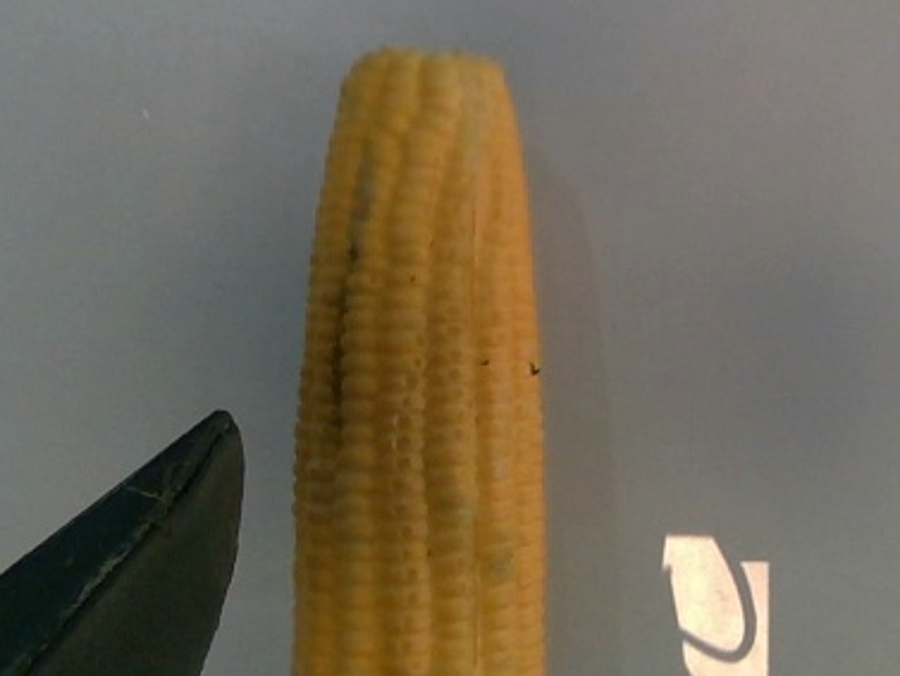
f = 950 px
**Quick one: is the corn at x=416, y=469 leftward of the tool tip?**
yes

**The corn at x=416, y=469 — how far ahead of the fingertips along the approach axis? Answer in cm.**
5.0 centimeters

**Which one, up or down in the camera frame, makes the tool point straight at the corn at x=416, y=469?**
down

